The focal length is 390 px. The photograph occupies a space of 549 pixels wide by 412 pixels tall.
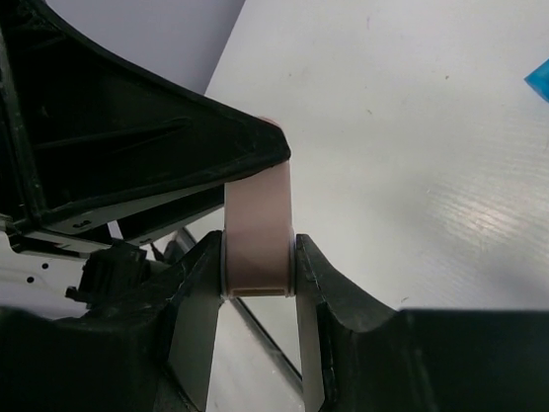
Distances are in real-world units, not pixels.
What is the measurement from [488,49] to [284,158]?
0.24 m

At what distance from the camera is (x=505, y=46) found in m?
0.27

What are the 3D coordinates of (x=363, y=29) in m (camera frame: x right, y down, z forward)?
(0.096, -0.189, 0.407)

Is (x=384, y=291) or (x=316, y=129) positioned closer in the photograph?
(x=384, y=291)

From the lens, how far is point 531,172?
239 mm

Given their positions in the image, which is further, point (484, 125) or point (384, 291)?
point (384, 291)

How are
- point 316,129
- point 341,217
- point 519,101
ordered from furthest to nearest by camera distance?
point 316,129 > point 341,217 > point 519,101

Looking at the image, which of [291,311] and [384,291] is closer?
[384,291]

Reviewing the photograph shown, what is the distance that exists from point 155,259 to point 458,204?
1.596 ft

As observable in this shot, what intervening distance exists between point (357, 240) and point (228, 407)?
22.3 cm

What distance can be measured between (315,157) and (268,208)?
0.28m

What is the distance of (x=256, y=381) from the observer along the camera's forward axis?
0.38 meters

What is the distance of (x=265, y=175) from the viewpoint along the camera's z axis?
14.2cm

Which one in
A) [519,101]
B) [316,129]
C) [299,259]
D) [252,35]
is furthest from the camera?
[252,35]

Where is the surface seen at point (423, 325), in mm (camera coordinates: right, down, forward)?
(14, 11, 36)

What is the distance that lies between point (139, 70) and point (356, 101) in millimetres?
290

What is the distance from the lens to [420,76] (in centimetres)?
32.9

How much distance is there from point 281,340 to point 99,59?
0.31 metres

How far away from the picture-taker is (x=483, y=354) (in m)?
0.03

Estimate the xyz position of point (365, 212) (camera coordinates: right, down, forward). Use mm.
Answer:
(79, 6, 335)

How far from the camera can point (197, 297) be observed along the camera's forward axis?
0.353 feet

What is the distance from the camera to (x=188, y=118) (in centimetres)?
13.3

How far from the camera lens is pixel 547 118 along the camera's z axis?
0.787 ft
